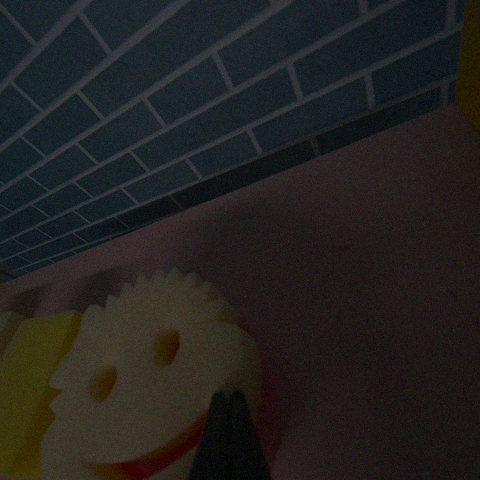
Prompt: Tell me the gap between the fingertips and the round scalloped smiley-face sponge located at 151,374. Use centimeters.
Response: Distance is 2.8 cm.

